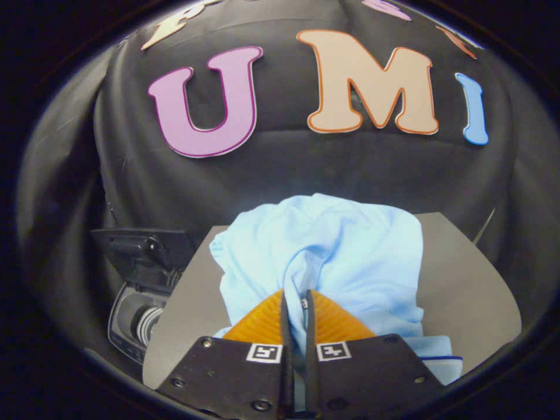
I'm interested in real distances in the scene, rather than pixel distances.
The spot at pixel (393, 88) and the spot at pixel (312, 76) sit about 163 mm from each other.
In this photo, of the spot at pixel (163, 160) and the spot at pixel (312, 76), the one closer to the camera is the spot at pixel (312, 76).
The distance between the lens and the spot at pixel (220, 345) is 63 mm.
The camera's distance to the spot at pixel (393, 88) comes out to 252 mm.
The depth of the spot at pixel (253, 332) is 82 mm.
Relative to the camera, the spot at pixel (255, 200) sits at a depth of 463 mm.
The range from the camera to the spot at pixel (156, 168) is 445 mm.
